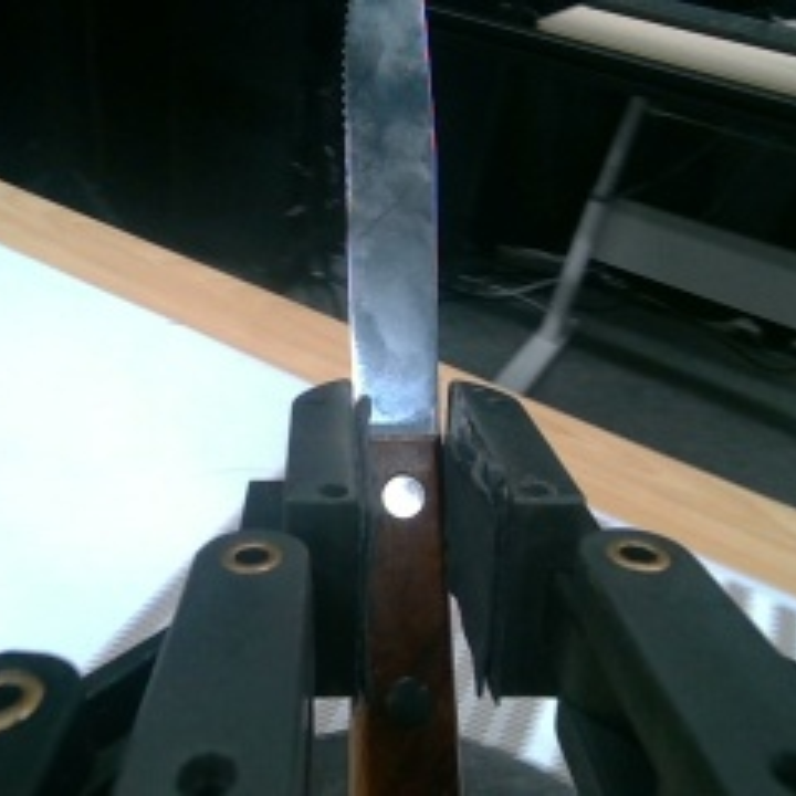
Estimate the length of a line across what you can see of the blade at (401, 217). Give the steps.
Actual size ≈ 1.2 cm
Opposite edges: (351, 219), (434, 217)
Size in pixels = sqrt((434 - 351)^2 + (219 - 217)^2) = 83 px
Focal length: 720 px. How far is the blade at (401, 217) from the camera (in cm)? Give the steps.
Depth = focal length * actual size / size in pixels = 720 * 1.2 / 83 = 10.4 cm
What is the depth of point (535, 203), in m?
1.651
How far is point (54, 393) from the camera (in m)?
0.381
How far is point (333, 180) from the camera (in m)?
1.707
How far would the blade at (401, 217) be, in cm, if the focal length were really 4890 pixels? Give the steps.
Depth = focal length * actual size / size in pixels = 4890 * 1.2 / 83 = 70.7 cm
